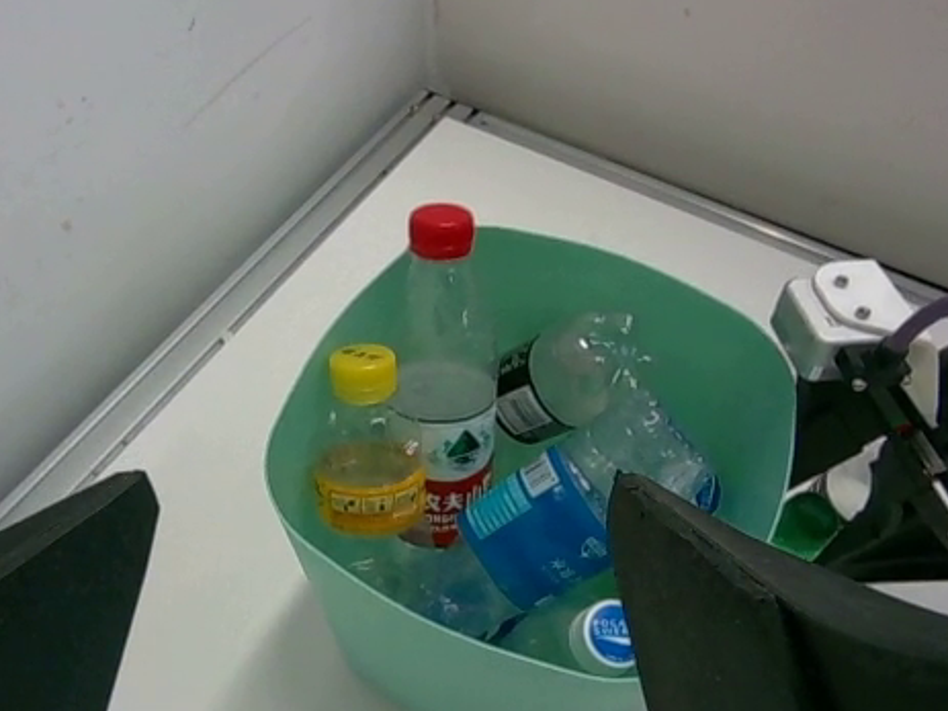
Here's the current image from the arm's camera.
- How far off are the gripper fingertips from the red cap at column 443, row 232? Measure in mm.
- 251 mm
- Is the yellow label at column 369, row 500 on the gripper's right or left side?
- left
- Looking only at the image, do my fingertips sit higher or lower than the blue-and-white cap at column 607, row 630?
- higher
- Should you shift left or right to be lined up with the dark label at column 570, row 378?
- right
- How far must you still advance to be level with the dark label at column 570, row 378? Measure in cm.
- 19.2 cm
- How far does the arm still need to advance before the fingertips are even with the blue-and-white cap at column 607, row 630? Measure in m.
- 0.058 m
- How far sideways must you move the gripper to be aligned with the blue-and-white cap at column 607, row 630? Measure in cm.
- right: 9.0 cm
